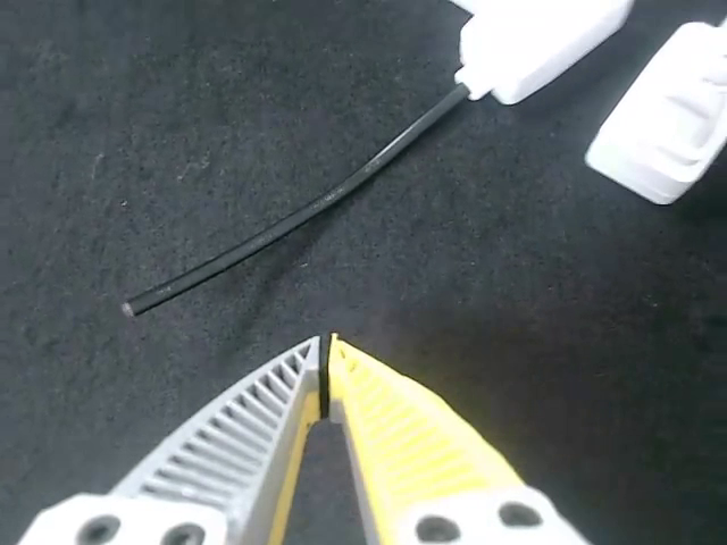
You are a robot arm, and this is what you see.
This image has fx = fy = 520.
Query: Estimate the real-world distance between the spot at pixel <100, 202> and the spot at pixel <85, 140>. Answer in inches.
Result: Around 1.1 inches
Query: I want to know how far the spot at pixel <101, 359> is from the camera. Answer in inches.
Result: Around 7.0 inches
Query: Give an estimate of the distance between the spot at pixel <248, 266> and the spot at pixel <277, 30>. Answer in inches.
Result: Around 3.7 inches
